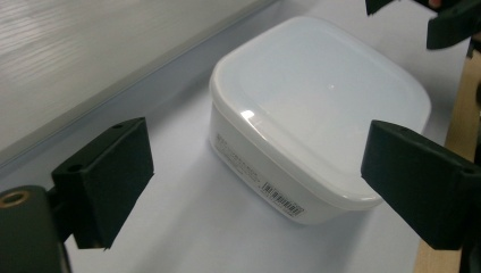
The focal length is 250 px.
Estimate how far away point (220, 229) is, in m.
0.153
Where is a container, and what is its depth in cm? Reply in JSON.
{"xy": [304, 84], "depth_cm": 14.5}
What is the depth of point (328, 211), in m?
0.127
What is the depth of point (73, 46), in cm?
18.8
